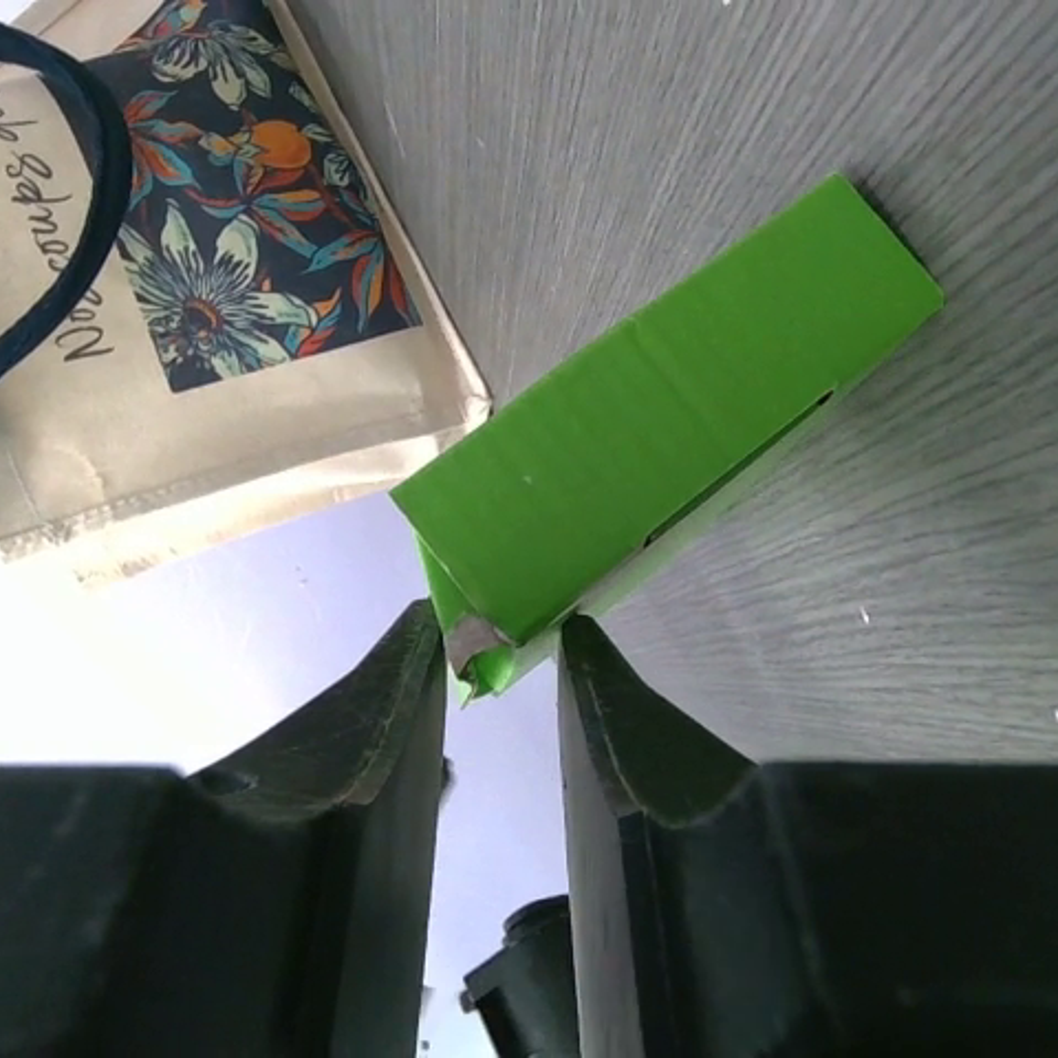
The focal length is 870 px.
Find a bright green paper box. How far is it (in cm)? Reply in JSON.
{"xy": [611, 463], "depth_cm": 11.9}
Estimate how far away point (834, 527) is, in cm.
18.5
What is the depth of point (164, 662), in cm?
79.1
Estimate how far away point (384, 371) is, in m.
0.439
